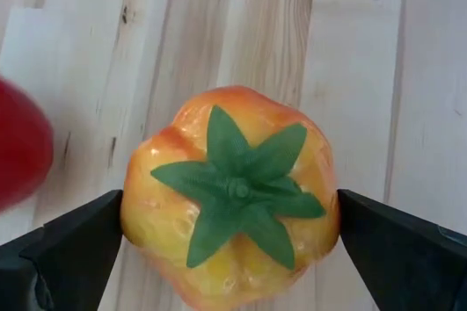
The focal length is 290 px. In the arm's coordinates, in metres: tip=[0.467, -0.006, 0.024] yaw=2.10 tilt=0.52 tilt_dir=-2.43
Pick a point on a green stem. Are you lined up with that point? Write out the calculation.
Green stem: at (227, 197)
Going straight down, the gripper lands at: (230, 205)
Offset right in the image ~ -0.001 m
Offset up in the image ~ 0.003 m
Image right, in the arm's axes = (cos(yaw), sin(yaw)) = (cos(2.10), sin(2.10)) = (-0.505, 0.863)
Image up, in the arm's axes = (-sin(yaw), cos(yaw)) = (-0.863, -0.505)
Move = offset right * image right + offset up * image up = -0.001 * (-0.505, 0.863) + 0.003 * (-0.863, -0.505) = (-0.002, -0.002) m
New position = tip + move = (0.467, -0.006) + (-0.002, -0.002) = (0.465, -0.008) m
Distance to move = sqrt((-0.002)**2 + (-0.002)**2) = 0.003 m
Lined up (within 0.02 m)? 0.003 < 0.02, so yes
